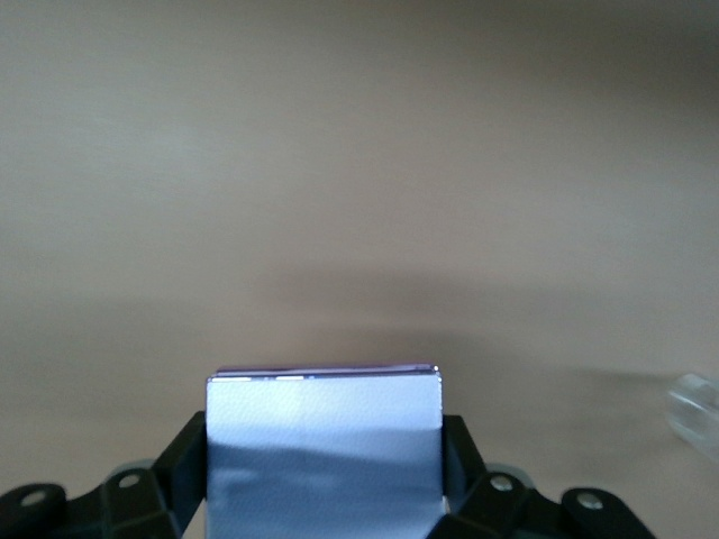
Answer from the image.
For the log: distance between point [243, 83] and the phone at pixel [324, 449] (mm)? Number only. Answer: 274
Which one is less deep in the scene, point [408, 482] or point [73, 209]? Answer: point [408, 482]
What is the range offset of point [38, 172] behind the phone at pixel [324, 449] (mm)? Number only. Answer: 170
